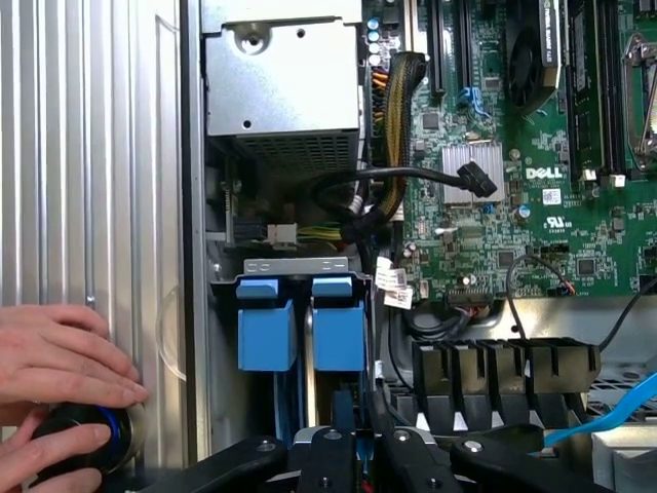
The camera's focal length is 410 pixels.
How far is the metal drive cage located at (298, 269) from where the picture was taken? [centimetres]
approximately 17.2 cm
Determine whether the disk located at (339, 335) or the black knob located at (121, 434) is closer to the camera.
the disk
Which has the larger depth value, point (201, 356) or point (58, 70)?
point (58, 70)
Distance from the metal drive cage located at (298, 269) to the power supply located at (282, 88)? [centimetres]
approximately 7.5 cm
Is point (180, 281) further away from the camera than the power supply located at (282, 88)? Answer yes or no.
yes
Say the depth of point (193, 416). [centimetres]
approximately 15.9 cm
